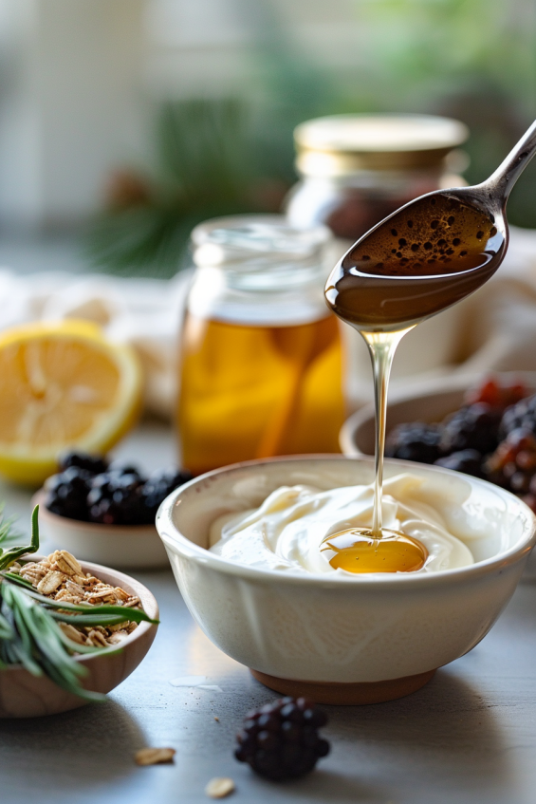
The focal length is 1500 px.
**Question:** Which item takes up more length in the real world, the jar behind with gold lid near <372, 192> or the glass honey jar near <259, 345>?
**Answer:** The jar behind with gold lid

**Question:** Determine the physical width of the jar behind with gold lid near <372, 192>. (in m) Round it.
**Answer:** About 0.08m

**Question:** Width across the glass honey jar near <259, 345>, please. (in m) Round it.
**Answer:** About 0.06m

**Question:** Before I go further, how long is the gold metal jar lid near <374, 143>? (in m) Round it.
**Answer:** About 0.08m

**Question:** Please report the distance between the lens and the jar behind with gold lid near <372, 192>. (in m) Round it.
**Answer:** About 0.68m

